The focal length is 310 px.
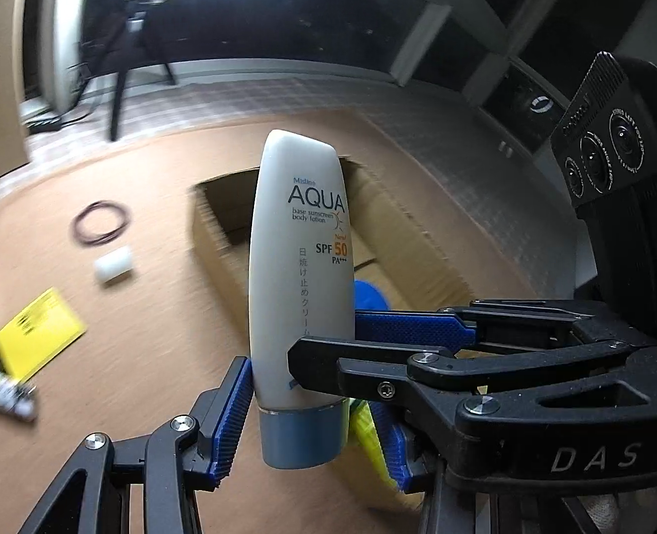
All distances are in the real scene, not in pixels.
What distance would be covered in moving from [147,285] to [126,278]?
0.79 inches

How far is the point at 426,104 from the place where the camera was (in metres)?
0.839

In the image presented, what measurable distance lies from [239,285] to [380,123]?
519mm

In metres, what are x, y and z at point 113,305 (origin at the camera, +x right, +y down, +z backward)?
(-0.160, 0.027, -0.188)

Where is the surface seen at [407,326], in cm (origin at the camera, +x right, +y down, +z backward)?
(3.5, 2.5, -12.8)

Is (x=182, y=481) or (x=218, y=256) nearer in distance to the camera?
(x=182, y=481)

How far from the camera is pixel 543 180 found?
1.106m

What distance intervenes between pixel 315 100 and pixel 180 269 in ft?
1.446

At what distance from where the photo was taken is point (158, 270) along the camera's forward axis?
21.9cm

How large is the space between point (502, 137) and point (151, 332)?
148.1cm

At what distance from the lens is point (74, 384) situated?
14.3 cm

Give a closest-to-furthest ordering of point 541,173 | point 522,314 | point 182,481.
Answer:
point 182,481
point 522,314
point 541,173

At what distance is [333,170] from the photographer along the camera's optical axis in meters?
0.129

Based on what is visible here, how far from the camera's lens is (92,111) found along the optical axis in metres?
0.295

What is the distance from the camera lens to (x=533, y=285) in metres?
0.464

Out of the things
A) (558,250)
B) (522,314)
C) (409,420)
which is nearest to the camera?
(409,420)

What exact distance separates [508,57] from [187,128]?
1565 mm

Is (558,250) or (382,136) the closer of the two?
(382,136)

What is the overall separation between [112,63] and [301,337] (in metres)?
0.469

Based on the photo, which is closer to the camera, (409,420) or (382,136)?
(409,420)

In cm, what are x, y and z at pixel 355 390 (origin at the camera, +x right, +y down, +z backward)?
(0.8, 3.6, -8.5)

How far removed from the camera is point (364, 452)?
0.137 m

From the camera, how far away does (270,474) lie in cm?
16.8
